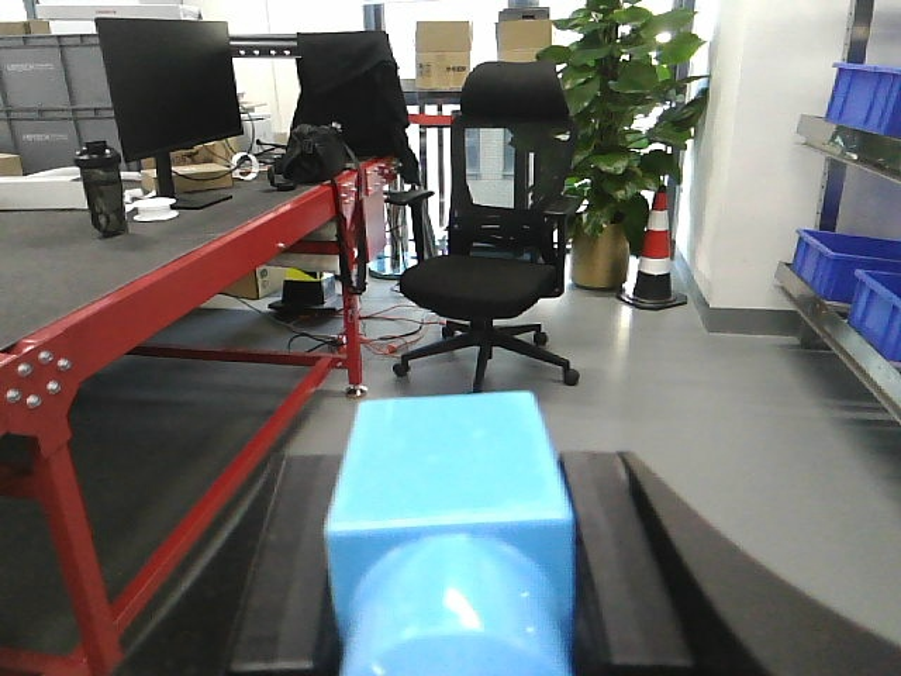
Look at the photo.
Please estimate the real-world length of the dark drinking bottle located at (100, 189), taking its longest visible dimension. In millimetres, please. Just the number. 207
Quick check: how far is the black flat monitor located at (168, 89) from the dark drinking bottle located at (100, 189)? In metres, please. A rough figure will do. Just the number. 0.34
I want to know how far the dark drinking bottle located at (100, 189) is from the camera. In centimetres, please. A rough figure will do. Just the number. 153
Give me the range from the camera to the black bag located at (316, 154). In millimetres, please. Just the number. 2030
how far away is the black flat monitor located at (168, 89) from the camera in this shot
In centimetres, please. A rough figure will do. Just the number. 171
